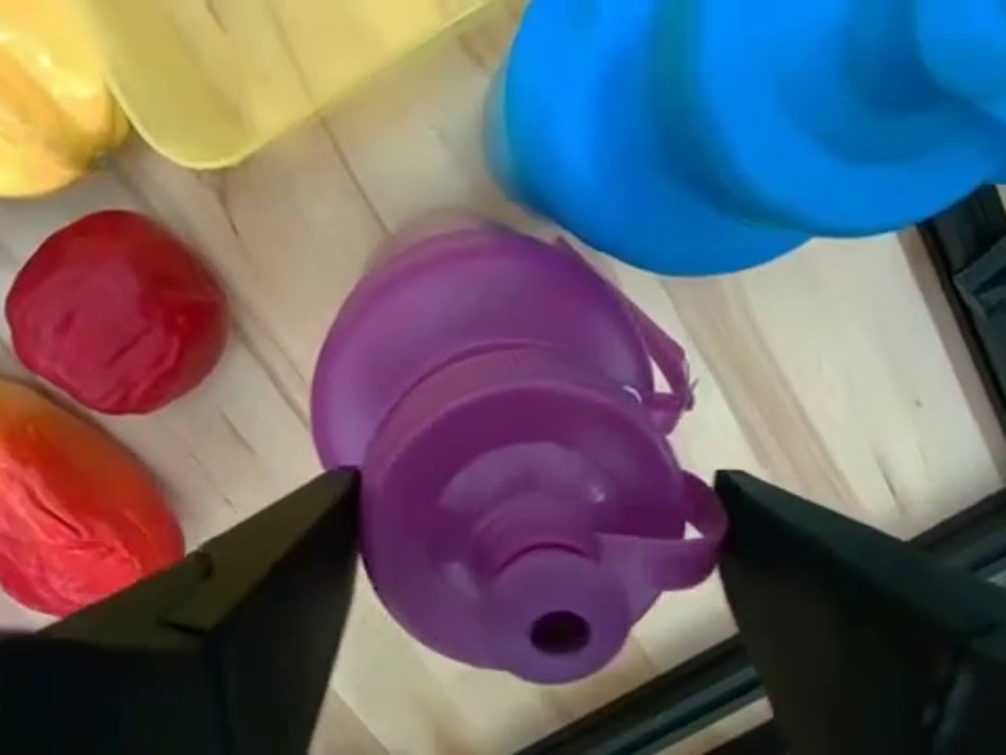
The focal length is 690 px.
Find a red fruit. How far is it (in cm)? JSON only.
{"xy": [116, 300], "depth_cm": 20.5}
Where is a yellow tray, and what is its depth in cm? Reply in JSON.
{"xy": [227, 66], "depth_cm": 23.9}
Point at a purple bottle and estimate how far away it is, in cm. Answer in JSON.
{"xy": [493, 407], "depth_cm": 9.5}
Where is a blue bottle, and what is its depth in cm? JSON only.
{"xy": [719, 128], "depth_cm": 8.1}
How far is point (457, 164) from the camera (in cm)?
25.3
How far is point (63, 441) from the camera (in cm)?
24.3
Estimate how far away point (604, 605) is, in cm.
8.5
